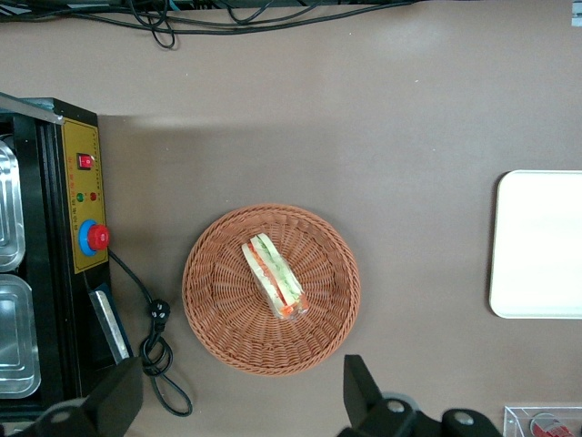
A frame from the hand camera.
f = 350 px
Tell me the distance from the camera to the sandwich located at (273, 276). (Unit: metres)
=> around 0.524 m
Tell me the distance from the camera to the tray located at (542, 240). (Unit: metres)
=> around 0.620 m
Tell me the distance from the camera to the basket located at (218, 301). (Unit: metres)
=> around 0.623 m
Tell me the distance from the camera to point (264, 148). (Unit: metres)
=> around 0.609 m
